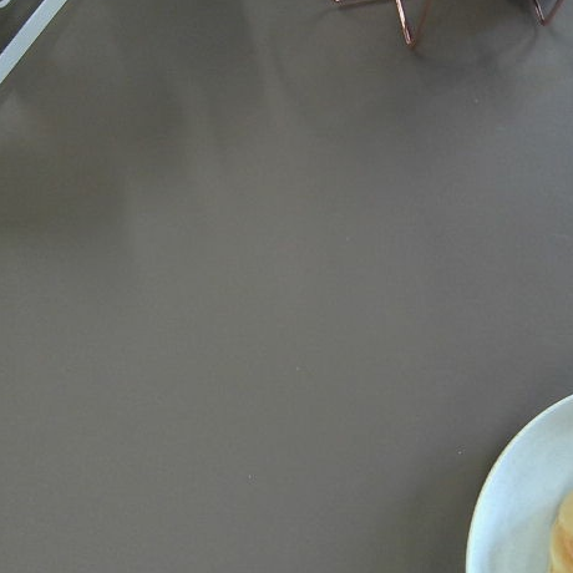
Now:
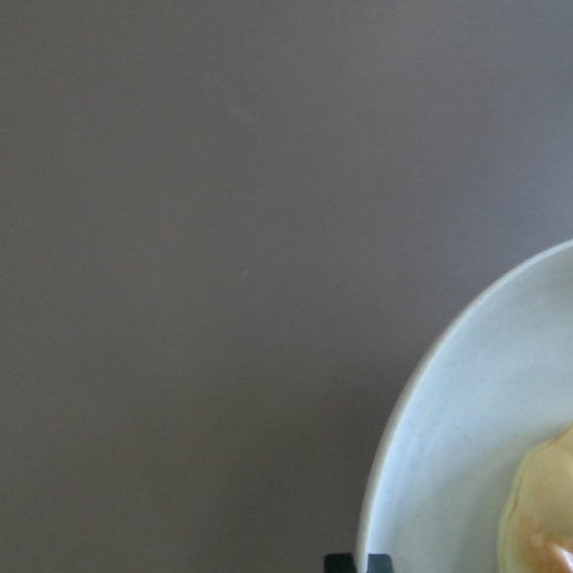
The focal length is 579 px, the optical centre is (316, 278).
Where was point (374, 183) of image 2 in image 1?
[562, 313]
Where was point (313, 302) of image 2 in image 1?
[540, 387]
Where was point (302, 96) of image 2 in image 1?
[510, 272]
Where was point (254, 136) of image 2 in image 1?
[489, 300]
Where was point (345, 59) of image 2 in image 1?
[530, 245]
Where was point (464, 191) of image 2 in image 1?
out of view
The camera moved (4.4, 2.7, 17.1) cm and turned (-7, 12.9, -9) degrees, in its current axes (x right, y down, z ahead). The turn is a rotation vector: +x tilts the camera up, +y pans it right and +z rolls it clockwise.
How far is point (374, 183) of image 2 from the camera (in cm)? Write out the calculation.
Same point in image 1: (562, 313)
Lens distortion: small
Corrected for the turn = (562, 313) rotated by (7, -12.9, 9) degrees = (417, 268)
Disparity in y = 268 − 183 = 85 px
Pixels from centre = 268 − 278 = -10 px
Depth = (focal length × move down − pixels from centre × move ahead) / disparity = (579 × 2.7 − (-10) × 17.1) / 85 = (1563.3 − (-171)) / 85 = 1734.3 / 85 = 20.4 cm
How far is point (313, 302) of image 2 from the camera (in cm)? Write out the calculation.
Same point in image 1: (540, 387)
Lens distortion: small
Corrected for the turn = (540, 387) rotated by (7, -12.9, 9) degrees = (385, 332)
Disparity in x = 385 − 313 = 72 px
Pixels from centre = 385 − 316 = 69 px
Depth = (focal length × move right − pixels from centre × move ahead) / disparity = (579 × 4.4 − 69 × 17.1) / 72 = (2547.6 − 1179.9) / 72 = 1367.7 / 72 = 19.0 cm
